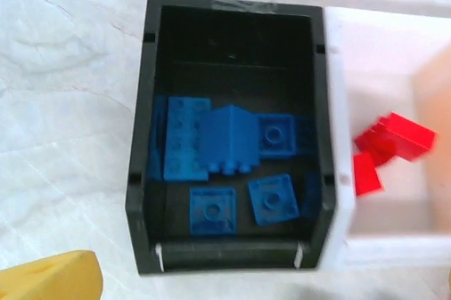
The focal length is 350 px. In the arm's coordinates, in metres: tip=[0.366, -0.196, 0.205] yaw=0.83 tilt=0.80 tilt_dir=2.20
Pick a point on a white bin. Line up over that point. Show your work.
White bin: at (411, 239)
Where the gripper would land: (228, 260)
Error right in the picture ≈ 0.126 m
Error up in the picture ≈ 0.013 m
Picture right, in the arm's axes = (cos(yaw), sin(yaw)) = (cos(0.83), sin(0.83)) = (0.675, 0.738)
Picture up, in the arm's axes = (-sin(yaw), cos(yaw)) = (-0.738, 0.675)
Move = error right × picture right + error up × picture up = 0.126 × (0.675, 0.738) + 0.013 × (-0.738, 0.675) = (0.075, 0.102) m
Target = tip + move = (0.366, -0.196) + (0.075, 0.102) = (0.441, -0.094) m
Length of the move = √(0.075² + 0.102²) = 0.127 m
Lined up already (within 0.02 m)? 0.127 ≥ 0.02, so no
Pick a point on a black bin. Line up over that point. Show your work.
Black bin: at (231, 253)
Where the gripper would land: (228, 260)
Error right in the picture ≈ 0.001 m
Error up in the picture ≈ 0.005 m
Picture right, in the arm's axes = (cos(yaw), sin(yaw)) = (cos(0.83), sin(0.83)) = (0.675, 0.738)
Picture up, in the arm's axes = (-sin(yaw), cos(yaw)) = (-0.738, 0.675)
Move = error right × picture right + error up × picture up = 0.001 × (0.675, 0.738) + 0.005 × (-0.738, 0.675) = (-0.003, 0.004) m
Target = tip + move = (0.366, -0.196) + (-0.003, 0.004) = (0.363, -0.192) m
Length of the move = √((-0.003)² + 0.004²) = 0.005 m
Lined up already (within 0.02 m)? 0.005 < 0.02, so yes
